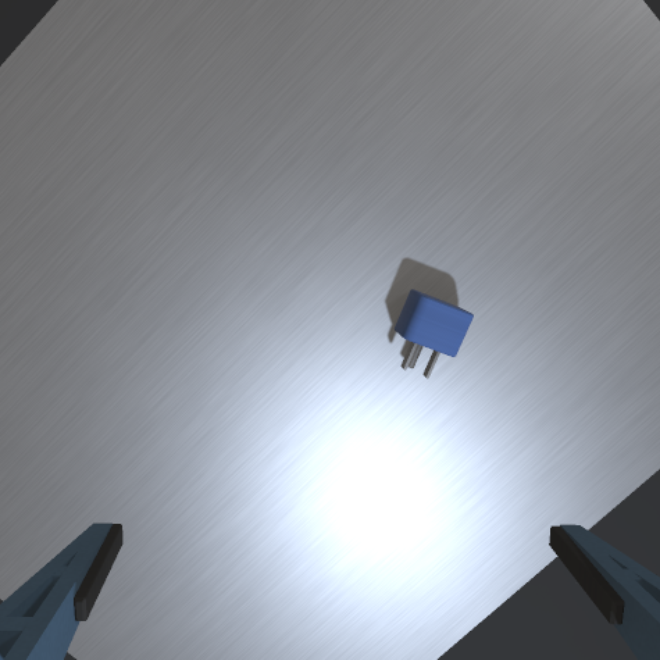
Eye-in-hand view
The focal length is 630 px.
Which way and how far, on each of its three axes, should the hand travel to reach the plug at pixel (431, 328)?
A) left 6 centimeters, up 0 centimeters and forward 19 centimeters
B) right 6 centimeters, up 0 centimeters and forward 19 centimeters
B) right 6 centimeters, up 0 centimeters and forward 19 centimeters
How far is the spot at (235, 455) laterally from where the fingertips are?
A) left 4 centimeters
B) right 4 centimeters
A) left 4 centimeters
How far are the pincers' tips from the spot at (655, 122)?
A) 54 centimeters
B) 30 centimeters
B) 30 centimeters
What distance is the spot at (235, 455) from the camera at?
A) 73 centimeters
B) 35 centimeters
B) 35 centimeters
